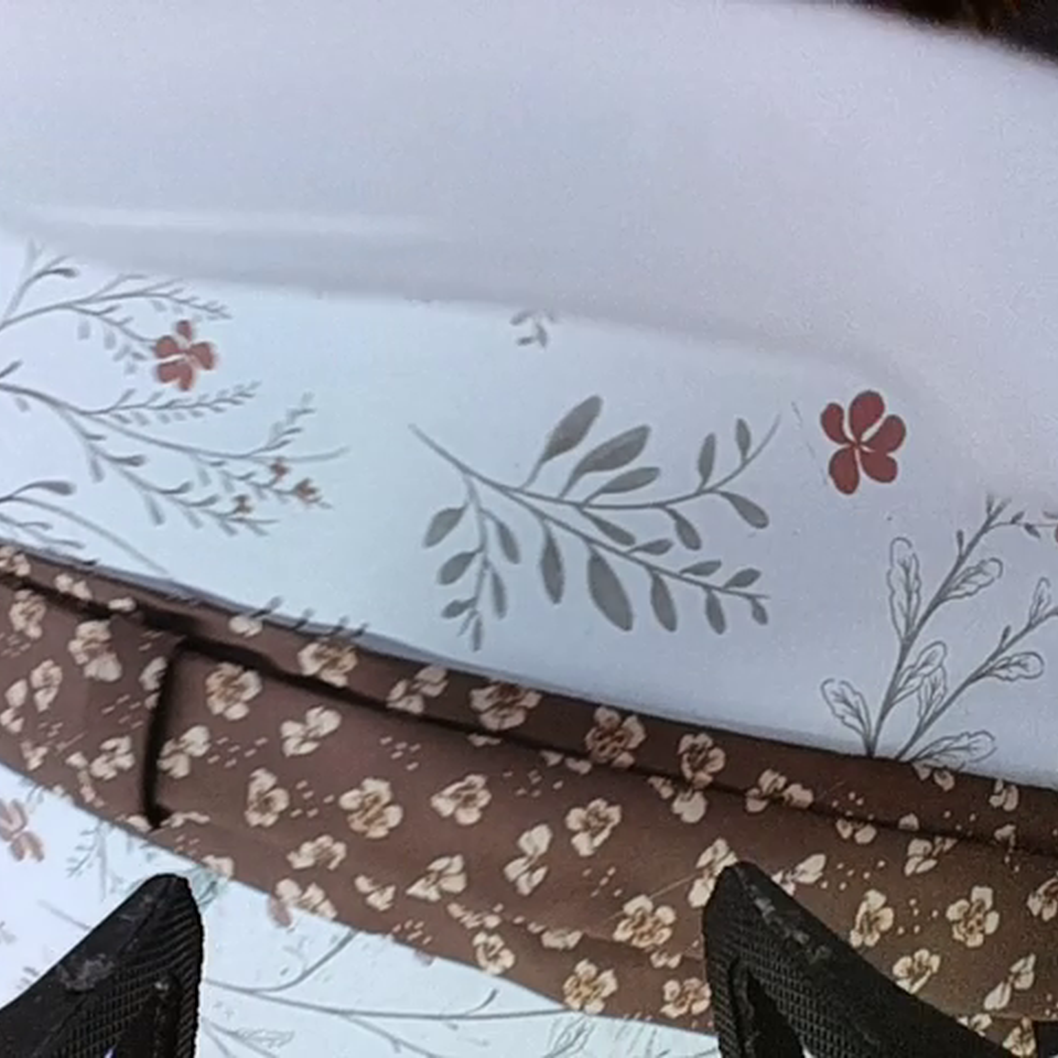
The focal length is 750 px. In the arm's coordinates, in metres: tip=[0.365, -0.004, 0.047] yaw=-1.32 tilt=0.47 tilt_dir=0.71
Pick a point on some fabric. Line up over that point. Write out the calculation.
Fabric: pixel (538, 838)
Where the gripper would land: (491, 817)
Error right in the image ≈ 0.008 m
Error up in the image ≈ -0.003 m
Image right, in the arm's axes = (cos(yaw), sin(yaw)) = (cos(-1.32), sin(-1.32)) = (0.248, -0.969)
Image up, in the arm's axes = (-sin(yaw), cos(yaw)) = (0.969, 0.248)
Move = error right × image right + error up × image up = 0.008 × (0.248, -0.969) + (-0.003) × (0.969, 0.248) = (-0.001, -0.008) m
Goal = tip + move = (0.365, -0.004) + (-0.001, -0.008) = (0.364, -0.012) m
Distance to move = √((-0.001)² + (-0.008)²) = 0.008 m
Lined up before the move (within 0.02 m)? 0.008 < 0.02, so yes
